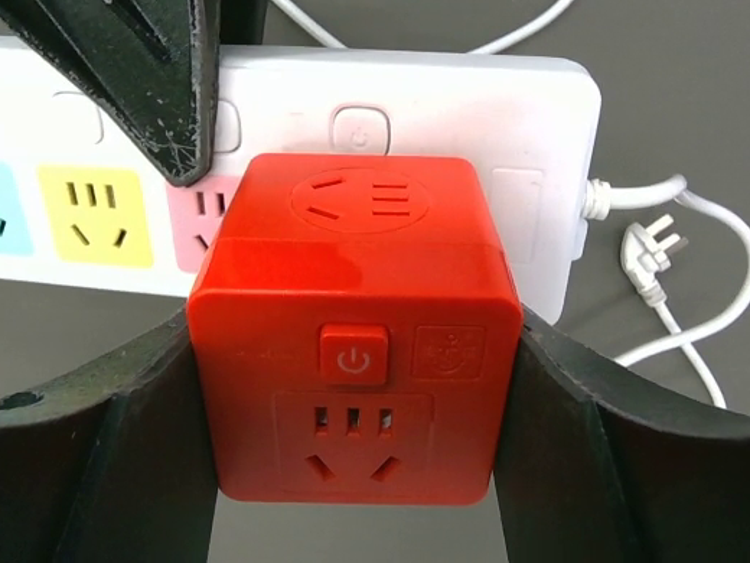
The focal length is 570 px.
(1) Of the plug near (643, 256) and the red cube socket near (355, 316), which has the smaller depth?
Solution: the red cube socket
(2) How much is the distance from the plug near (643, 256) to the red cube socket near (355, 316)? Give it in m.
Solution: around 0.32 meters
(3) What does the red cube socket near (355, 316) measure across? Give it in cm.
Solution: around 6 centimeters
